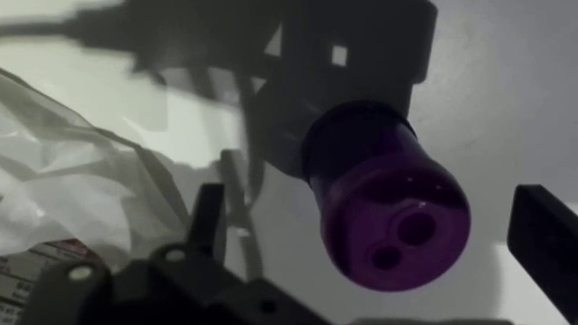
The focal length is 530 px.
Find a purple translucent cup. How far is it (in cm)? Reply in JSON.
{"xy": [392, 200], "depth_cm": 15.4}
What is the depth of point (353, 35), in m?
0.19
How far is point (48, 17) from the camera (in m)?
0.18
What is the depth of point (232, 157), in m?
0.21
